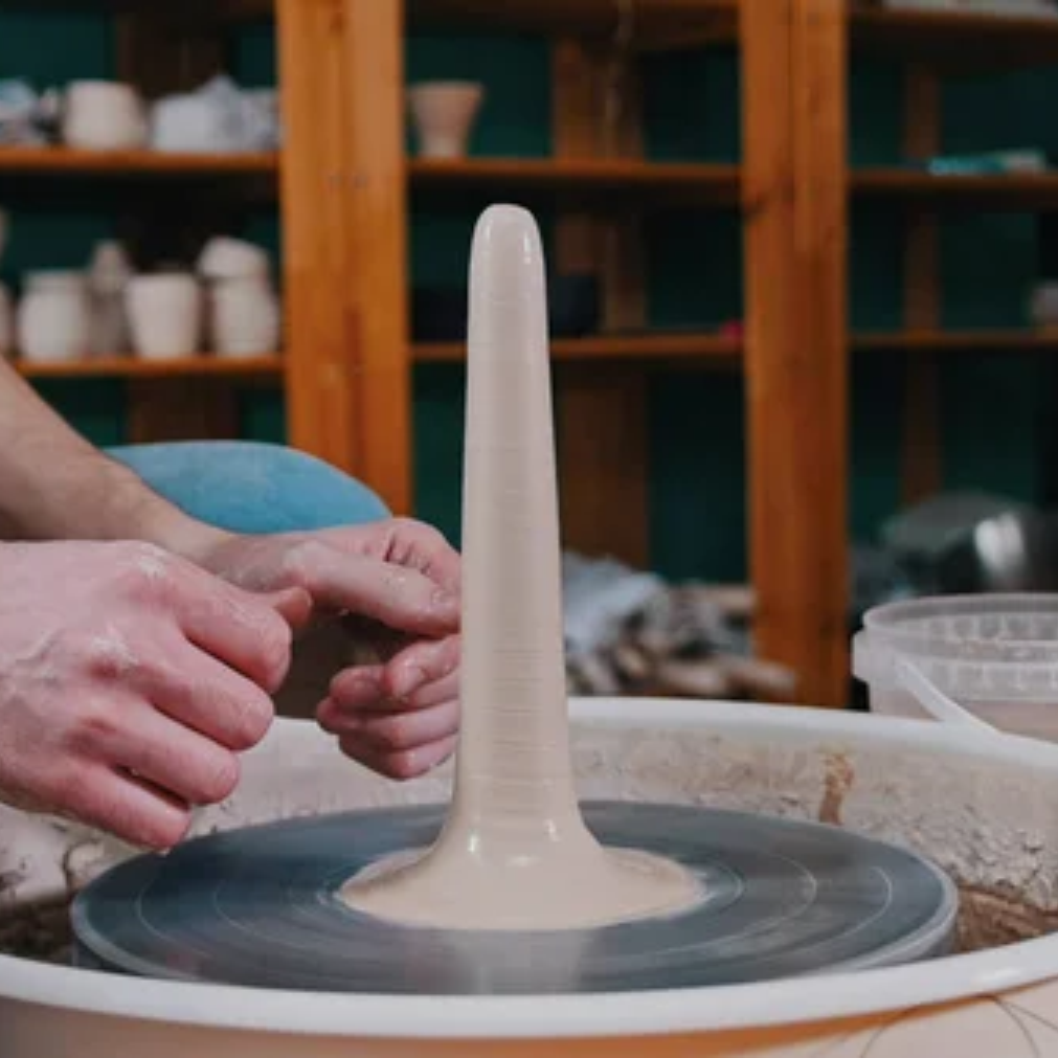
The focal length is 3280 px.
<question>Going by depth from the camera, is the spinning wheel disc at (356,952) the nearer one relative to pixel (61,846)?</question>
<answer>yes</answer>
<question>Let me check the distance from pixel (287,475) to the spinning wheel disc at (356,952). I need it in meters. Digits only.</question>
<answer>0.3</answer>
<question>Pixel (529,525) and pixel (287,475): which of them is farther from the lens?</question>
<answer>pixel (287,475)</answer>
